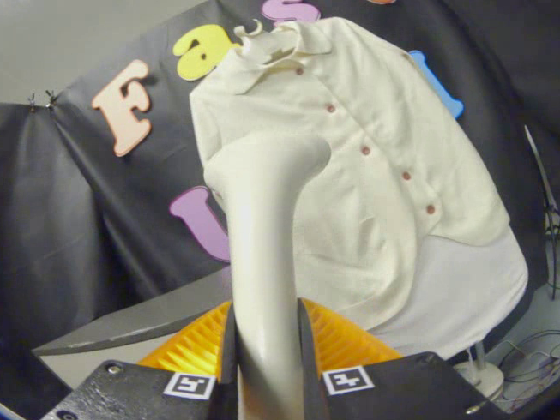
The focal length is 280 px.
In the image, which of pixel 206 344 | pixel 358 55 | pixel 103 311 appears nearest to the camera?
pixel 206 344

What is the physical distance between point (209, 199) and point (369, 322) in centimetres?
59.0

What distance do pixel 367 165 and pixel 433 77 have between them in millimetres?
635

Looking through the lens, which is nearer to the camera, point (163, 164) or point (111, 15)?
point (163, 164)

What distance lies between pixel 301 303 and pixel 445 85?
942mm

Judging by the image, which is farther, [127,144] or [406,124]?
[127,144]

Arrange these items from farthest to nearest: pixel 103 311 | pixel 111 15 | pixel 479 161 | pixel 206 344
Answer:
1. pixel 111 15
2. pixel 103 311
3. pixel 479 161
4. pixel 206 344

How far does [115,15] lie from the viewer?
4.062ft

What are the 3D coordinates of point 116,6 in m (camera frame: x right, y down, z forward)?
(-1.176, -1.631, 1.213)

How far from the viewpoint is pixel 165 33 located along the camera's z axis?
2.612 feet

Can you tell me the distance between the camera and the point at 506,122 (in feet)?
2.190

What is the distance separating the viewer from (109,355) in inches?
11.06

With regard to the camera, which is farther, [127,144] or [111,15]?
[111,15]

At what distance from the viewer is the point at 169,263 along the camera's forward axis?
81.4 cm

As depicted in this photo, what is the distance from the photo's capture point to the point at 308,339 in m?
0.105

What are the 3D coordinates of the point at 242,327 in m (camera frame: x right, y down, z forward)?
(-0.017, 0.064, 0.121)

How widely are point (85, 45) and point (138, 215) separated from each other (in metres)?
1.669

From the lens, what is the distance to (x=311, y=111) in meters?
0.432

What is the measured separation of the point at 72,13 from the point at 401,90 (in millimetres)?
2440

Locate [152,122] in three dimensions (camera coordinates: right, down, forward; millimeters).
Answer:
(-410, -315, 793)

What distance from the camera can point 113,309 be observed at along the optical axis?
2.070 ft

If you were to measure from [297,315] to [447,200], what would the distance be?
0.381m

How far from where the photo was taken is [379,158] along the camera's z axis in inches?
16.19
